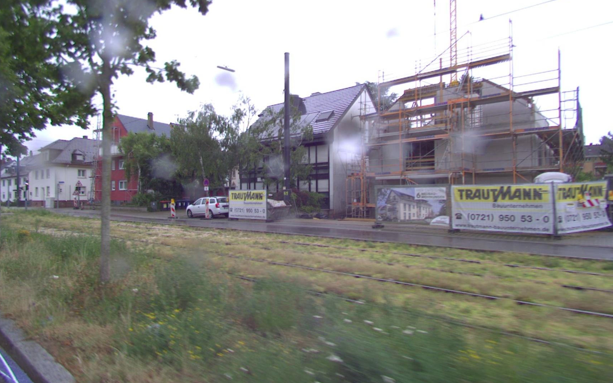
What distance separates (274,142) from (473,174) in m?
14.5

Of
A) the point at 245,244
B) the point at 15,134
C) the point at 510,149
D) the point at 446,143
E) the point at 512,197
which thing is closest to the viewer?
the point at 15,134

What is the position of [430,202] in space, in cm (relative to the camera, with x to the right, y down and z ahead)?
(526, 46, 1551)

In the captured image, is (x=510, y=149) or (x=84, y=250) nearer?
(x=84, y=250)

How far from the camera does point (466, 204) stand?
14.7 metres

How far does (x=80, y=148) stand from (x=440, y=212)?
63.6 m

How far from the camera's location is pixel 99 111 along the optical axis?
4744 mm

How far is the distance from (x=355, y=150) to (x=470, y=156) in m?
7.50

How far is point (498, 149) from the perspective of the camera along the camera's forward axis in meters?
21.8

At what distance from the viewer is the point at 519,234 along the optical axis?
14.0 meters

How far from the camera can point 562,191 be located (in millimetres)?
12992

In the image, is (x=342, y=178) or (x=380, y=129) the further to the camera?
(x=342, y=178)

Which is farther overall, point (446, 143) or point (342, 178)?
point (342, 178)

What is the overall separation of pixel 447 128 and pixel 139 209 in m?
31.5

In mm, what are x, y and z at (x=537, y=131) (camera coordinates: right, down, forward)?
(12520, -3158, 19993)

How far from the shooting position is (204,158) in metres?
33.2

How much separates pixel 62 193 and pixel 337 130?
4849 centimetres

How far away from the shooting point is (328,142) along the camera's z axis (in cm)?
2887

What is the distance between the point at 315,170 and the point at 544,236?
18.5 meters

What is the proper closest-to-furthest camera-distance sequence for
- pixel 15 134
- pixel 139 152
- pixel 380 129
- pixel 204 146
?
1. pixel 15 134
2. pixel 380 129
3. pixel 204 146
4. pixel 139 152

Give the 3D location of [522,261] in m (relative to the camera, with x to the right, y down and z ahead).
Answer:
(4.83, 1.52, 8.27)

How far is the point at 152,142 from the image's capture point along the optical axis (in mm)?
40437

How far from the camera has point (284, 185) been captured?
26656mm
